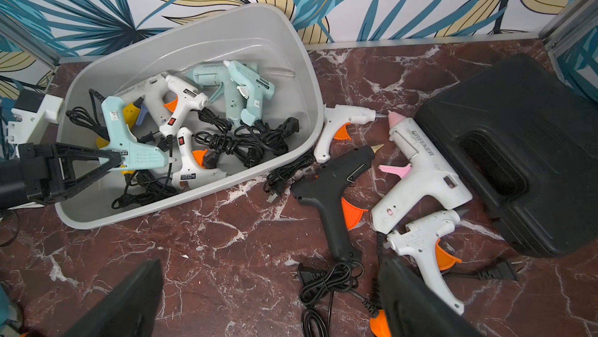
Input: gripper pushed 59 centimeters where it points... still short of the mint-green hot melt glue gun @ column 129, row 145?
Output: no
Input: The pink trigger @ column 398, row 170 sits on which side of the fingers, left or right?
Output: right
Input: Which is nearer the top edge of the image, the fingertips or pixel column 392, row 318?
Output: the fingertips
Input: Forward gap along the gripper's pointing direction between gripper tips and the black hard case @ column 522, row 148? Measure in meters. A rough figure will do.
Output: approx. 0.22 meters
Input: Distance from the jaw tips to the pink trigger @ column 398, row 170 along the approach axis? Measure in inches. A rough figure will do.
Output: approx. 10 inches
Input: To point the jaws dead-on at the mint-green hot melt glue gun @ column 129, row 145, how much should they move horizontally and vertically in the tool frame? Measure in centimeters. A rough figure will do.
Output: left 22 centimeters, down 9 centimeters
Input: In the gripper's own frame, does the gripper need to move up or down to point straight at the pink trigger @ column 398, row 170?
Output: down
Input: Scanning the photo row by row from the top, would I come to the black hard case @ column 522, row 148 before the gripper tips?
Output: yes
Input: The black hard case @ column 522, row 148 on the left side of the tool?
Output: no
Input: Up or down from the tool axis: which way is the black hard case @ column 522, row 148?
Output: down
